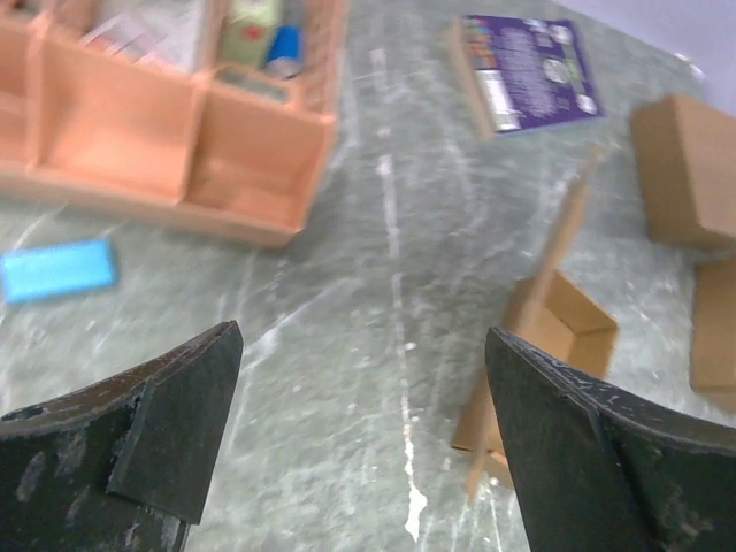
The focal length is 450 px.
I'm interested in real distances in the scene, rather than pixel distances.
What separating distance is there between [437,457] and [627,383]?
261mm

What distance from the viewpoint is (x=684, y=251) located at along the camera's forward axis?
0.60 meters

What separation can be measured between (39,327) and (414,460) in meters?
0.28

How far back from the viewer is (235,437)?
1.012 feet

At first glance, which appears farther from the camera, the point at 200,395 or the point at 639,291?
the point at 639,291

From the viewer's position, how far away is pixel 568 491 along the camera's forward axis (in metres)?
0.09

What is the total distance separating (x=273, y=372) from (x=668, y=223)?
514mm

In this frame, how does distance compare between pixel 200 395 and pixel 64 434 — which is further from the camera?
pixel 200 395

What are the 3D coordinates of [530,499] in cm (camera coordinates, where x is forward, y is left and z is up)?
(10.2, -3.7, -5.0)

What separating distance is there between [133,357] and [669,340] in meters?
0.58

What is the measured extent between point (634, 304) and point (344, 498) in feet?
1.34

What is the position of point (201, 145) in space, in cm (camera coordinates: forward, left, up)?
(32.4, 11.9, 9.6)

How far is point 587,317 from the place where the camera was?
440mm

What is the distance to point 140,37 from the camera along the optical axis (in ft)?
1.06

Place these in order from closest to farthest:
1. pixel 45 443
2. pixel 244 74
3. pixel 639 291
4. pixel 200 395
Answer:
pixel 45 443
pixel 200 395
pixel 244 74
pixel 639 291

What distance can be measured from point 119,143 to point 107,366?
14.3 centimetres

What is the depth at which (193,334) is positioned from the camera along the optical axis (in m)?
0.31

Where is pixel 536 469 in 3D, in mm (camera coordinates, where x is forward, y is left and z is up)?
(99, -38, -42)

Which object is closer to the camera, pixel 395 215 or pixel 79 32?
pixel 79 32

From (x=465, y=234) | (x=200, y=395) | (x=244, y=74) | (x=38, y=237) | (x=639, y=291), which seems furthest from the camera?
(x=639, y=291)

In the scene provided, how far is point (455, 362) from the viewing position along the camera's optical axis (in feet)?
1.31

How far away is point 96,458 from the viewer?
0.236ft

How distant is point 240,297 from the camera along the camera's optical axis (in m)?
0.33
